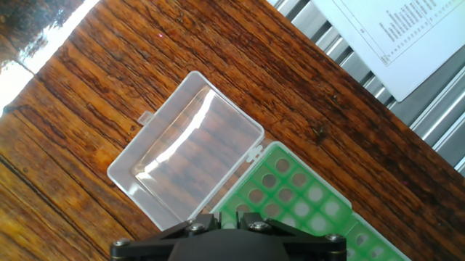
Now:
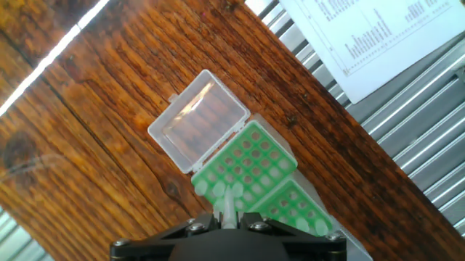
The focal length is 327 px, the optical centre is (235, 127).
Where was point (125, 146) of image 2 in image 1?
[83, 199]
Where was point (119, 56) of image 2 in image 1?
[65, 66]
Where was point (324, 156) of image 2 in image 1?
[369, 177]
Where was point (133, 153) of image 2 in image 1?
[96, 207]
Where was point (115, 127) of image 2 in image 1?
[66, 172]
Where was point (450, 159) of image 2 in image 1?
out of view
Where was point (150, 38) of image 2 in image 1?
[110, 37]
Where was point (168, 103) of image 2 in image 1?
[141, 126]
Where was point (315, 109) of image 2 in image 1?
[350, 114]
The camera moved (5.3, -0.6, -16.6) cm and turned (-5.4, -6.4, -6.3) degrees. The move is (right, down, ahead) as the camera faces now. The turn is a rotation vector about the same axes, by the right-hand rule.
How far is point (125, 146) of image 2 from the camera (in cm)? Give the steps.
Same point in image 1: (83, 199)
Lens distortion: small
Without the rotation = (83, 199) rotated by (5.4, 6.4, 6.3) degrees = (122, 151)
Disparity in y = 151 - 146 = 5 px, too small to triangulate
Depth by eye ≈ 59.4 cm
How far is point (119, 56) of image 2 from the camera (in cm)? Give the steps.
Same point in image 1: (65, 66)
Lens distortion: small
Without the rotation = (65, 66) rotated by (5.4, 6.4, 6.3) degrees = (115, 21)
Disparity in y = 21 - 56 = -35 px
Pixels from centre = 21 - 127 = -106 px
Depth = (focal length × move down - pixels from centre × move ahead) / disparity = (327 × (-0.6) - (-106) × (-16.6)) / (-35) = (-196.2 - 1759.6) / (-35) = -1955.8 / (-35) = 55.9 cm
